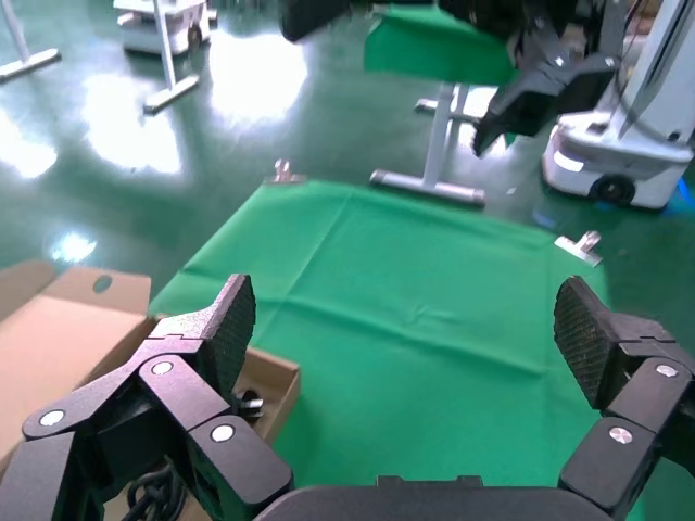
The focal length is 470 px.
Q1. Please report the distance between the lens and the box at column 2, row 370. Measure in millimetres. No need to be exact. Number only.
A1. 507

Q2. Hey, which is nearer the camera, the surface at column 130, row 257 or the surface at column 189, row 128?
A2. surface at column 130, row 257

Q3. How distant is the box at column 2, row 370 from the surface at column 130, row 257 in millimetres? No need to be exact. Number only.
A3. 1094

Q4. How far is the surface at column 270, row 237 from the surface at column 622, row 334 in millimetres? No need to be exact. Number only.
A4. 625

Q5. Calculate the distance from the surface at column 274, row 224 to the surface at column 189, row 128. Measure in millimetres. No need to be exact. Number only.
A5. 1689

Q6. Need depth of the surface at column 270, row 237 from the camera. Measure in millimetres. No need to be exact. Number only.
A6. 711

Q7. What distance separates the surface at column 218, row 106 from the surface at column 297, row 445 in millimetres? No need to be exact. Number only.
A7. 2235

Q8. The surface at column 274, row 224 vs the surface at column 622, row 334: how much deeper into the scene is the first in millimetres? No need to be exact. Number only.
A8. 619

